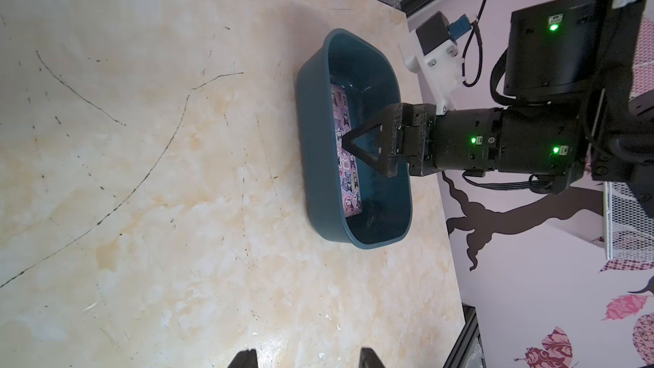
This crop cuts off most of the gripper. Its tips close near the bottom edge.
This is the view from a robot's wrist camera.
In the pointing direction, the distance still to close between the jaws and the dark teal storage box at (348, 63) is 0.36 meters.
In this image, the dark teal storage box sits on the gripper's right.
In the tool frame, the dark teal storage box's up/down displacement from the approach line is 0.10 meters up.
